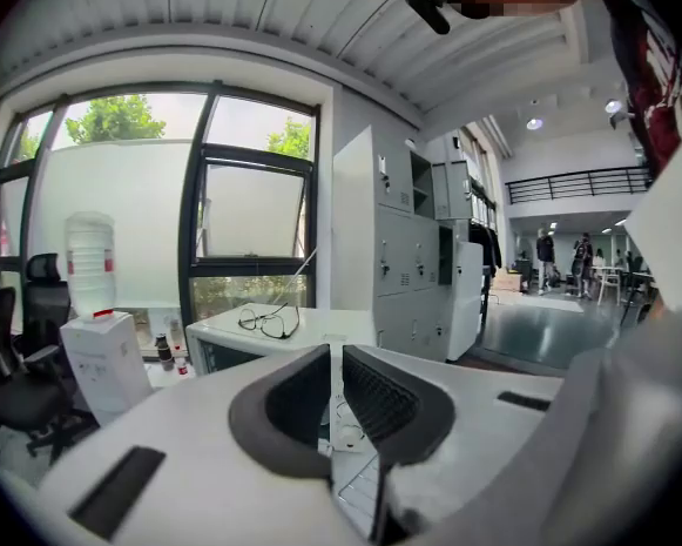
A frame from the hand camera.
Is point (204, 162) nearer the camera than point (294, 118) is?
A: Yes B: No
A
Is point (493, 194) nearer the camera than point (216, 150) is?
A: Yes B: No
B
Is point (326, 310) nearer the camera than point (468, 251) is?
A: Yes B: No
A
